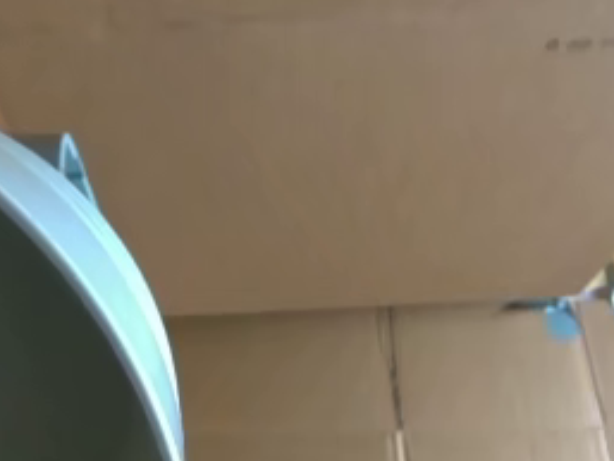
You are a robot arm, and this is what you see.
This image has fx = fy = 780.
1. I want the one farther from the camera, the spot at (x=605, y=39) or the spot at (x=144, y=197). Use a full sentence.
Comparing the spot at (x=144, y=197) and the spot at (x=605, y=39), the more distant object is the spot at (x=144, y=197).
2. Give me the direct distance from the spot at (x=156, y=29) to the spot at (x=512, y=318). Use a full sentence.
The spot at (x=512, y=318) lies at a distance from the spot at (x=156, y=29) of about 832 millimeters.
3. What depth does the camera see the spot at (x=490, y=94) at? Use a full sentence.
The distance between the lens and the spot at (x=490, y=94) is 791 millimeters.
